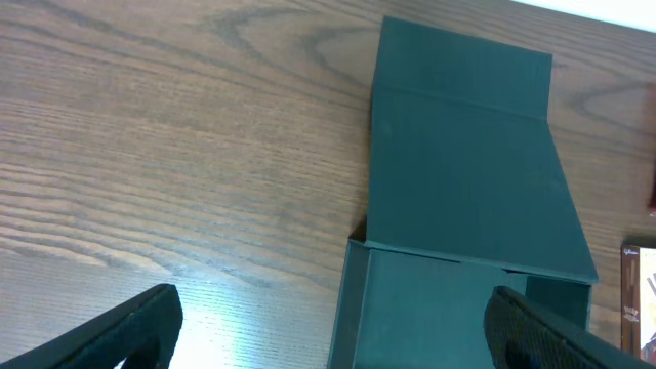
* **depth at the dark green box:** 29 cm
